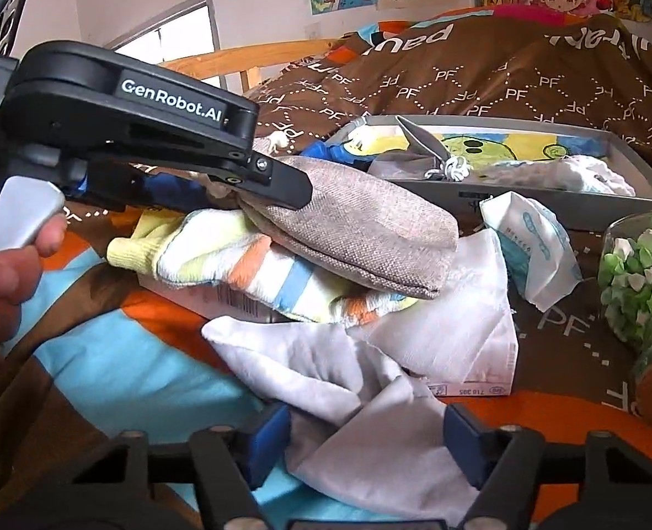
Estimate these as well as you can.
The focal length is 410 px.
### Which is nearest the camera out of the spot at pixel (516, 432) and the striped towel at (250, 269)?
The spot at pixel (516, 432)

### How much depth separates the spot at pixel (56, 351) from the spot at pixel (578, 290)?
3.7 centimeters

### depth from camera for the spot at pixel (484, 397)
17.8 centimeters

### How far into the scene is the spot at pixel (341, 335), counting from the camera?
18.7 centimeters

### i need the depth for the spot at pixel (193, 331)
21.5 centimeters

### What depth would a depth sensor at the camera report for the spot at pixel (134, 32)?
169.2 centimeters

